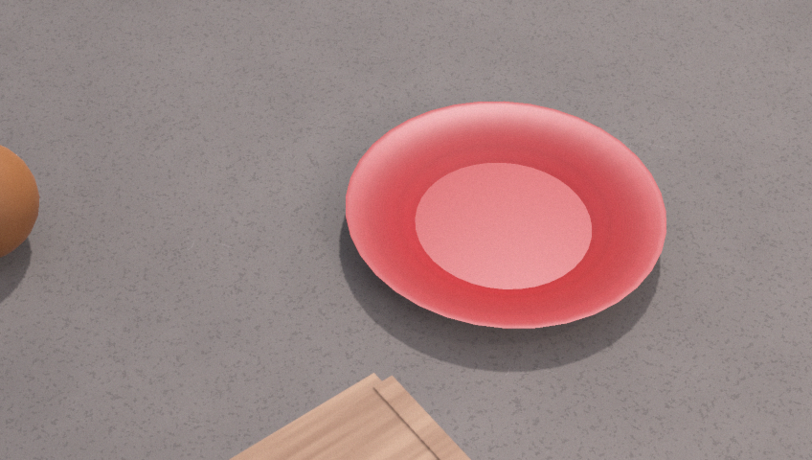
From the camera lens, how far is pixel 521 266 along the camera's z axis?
0.56 m

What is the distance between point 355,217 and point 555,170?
0.11 metres

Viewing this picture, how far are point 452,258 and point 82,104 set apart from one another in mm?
227

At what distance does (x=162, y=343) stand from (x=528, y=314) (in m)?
0.16

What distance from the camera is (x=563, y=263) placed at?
55.8 centimetres

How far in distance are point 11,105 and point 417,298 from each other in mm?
264

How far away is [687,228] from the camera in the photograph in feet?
1.91

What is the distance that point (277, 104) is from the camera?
2.103 ft

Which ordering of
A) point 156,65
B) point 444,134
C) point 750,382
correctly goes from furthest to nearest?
point 156,65 → point 444,134 → point 750,382

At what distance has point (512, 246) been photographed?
1.853ft

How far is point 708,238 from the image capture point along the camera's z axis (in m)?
0.58

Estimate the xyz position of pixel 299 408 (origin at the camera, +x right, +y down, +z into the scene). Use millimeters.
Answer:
(-45, 76, 503)

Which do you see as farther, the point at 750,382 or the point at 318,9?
the point at 318,9

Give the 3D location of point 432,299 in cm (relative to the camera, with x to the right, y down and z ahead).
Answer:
(1.2, 3.1, 52.6)

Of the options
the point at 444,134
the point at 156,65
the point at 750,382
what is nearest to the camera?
the point at 750,382

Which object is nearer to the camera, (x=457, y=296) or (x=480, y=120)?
(x=457, y=296)

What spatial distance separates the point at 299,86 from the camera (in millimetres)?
652

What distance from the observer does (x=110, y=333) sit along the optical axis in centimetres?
52.9

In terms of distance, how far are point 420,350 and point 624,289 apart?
0.314 ft

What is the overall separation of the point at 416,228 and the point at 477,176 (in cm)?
4.8

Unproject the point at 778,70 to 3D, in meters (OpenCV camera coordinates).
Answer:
(0.212, -0.090, 0.669)

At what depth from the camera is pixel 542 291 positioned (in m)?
0.54
